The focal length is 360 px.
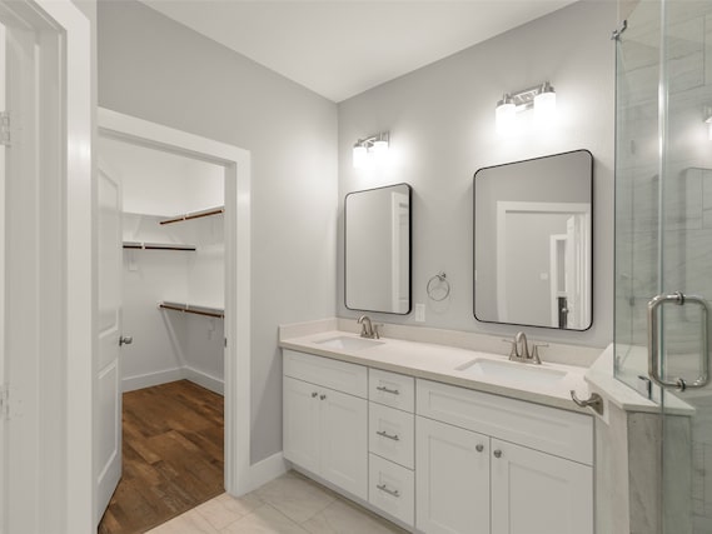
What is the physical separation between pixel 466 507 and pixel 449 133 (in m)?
2.06

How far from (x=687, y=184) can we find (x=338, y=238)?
7.25ft

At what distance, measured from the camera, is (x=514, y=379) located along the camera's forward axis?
6.10 ft

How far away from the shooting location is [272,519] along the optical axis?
1.96 m

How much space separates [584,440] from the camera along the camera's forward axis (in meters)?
1.28

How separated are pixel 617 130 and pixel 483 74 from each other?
1027 mm

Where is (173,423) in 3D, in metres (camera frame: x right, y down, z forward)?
(-1.60, 1.37, 3.17)

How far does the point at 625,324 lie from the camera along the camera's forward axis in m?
1.25

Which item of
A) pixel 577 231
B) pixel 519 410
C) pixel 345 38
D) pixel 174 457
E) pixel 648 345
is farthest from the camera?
pixel 174 457

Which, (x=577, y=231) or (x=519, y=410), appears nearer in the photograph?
(x=519, y=410)

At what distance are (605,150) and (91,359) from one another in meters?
2.27

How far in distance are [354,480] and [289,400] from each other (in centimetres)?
68

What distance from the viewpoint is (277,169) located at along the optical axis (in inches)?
97.3

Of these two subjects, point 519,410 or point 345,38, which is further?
point 345,38

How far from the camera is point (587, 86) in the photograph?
1.76 meters

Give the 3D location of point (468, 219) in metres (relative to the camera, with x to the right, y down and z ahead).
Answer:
(0.70, -0.29, 2.19)

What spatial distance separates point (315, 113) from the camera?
2759 millimetres

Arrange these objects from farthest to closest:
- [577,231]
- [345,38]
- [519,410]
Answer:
[345,38] > [577,231] > [519,410]

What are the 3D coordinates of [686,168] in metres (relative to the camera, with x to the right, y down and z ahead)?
(0.93, -0.28, 0.97)

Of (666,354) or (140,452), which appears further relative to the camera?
(140,452)

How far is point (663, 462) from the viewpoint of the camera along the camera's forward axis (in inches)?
38.9

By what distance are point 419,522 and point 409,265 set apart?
1.45 m

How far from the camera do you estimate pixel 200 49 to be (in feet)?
6.82
